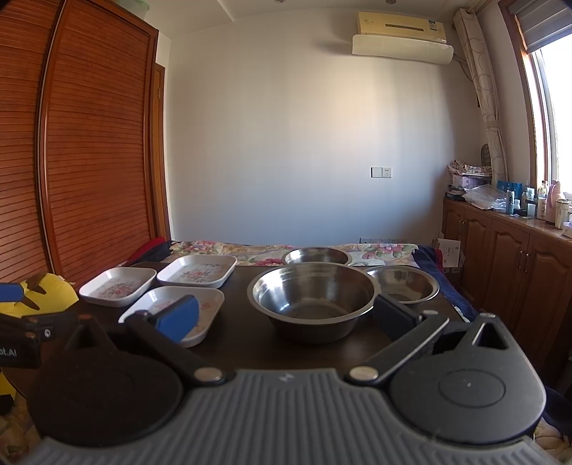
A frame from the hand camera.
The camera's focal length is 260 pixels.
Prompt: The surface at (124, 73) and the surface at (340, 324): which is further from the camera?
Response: The surface at (124, 73).

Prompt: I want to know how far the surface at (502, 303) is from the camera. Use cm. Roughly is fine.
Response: 113 cm.

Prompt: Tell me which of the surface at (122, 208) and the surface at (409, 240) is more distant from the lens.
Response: The surface at (409, 240).

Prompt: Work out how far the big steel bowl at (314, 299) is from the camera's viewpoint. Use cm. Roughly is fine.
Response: 40 cm.

